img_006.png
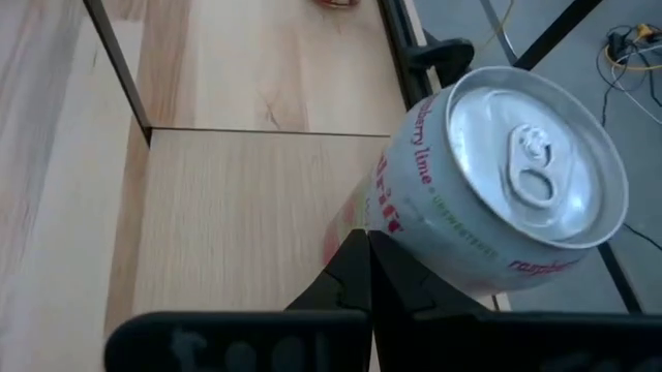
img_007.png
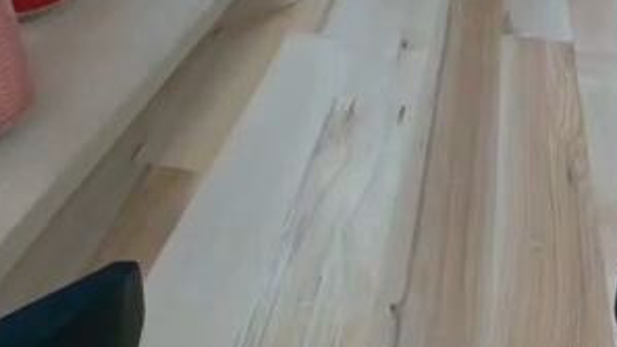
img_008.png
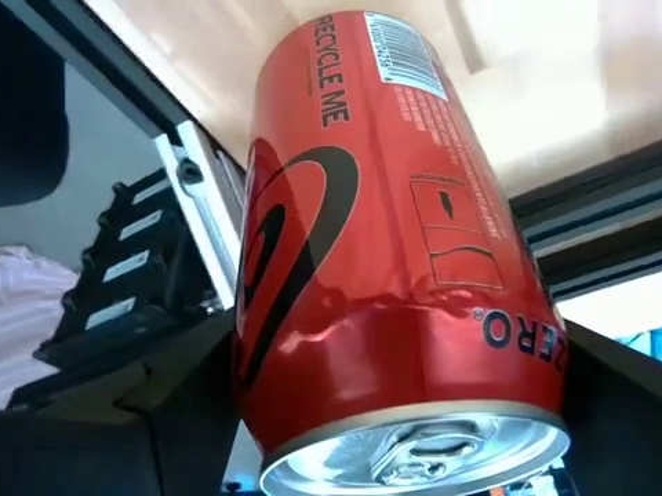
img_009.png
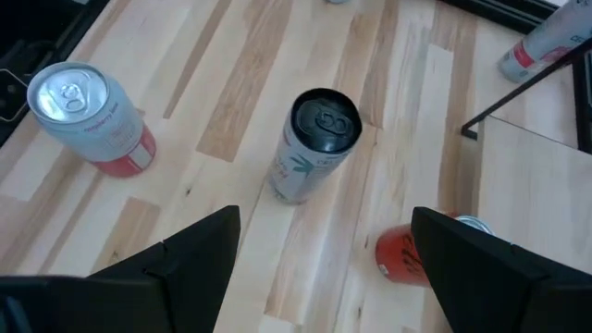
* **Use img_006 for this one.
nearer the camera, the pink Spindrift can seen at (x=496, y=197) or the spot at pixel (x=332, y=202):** the pink Spindrift can seen at (x=496, y=197)
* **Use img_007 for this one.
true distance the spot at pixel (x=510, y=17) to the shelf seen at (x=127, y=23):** 252 mm
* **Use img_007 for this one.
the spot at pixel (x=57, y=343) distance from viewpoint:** 79 mm
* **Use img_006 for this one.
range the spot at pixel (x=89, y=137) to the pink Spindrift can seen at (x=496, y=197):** 256 mm
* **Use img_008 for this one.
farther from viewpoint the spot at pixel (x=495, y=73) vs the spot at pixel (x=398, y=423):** the spot at pixel (x=495, y=73)
